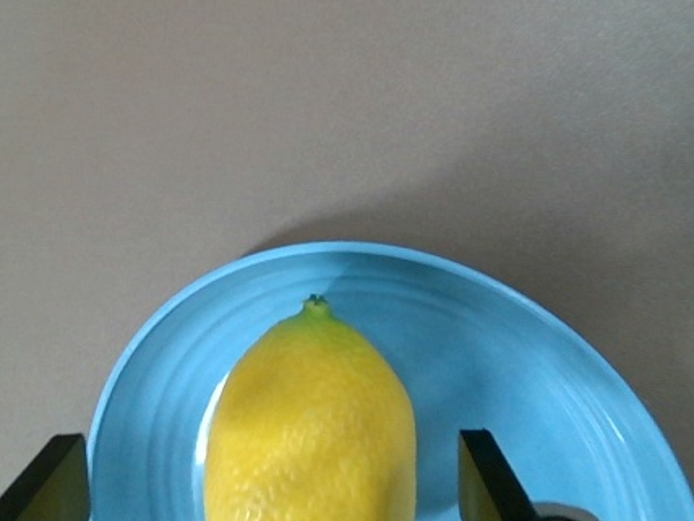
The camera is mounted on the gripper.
Kindly provide the distance between point column 670, row 455 and point column 85, row 422. Give it in cm. Round it.
20 cm
I need to know: is point column 589, row 208 over 9 cm from the camera?
yes
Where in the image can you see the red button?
not found
Is there a lemon in this image?
yes
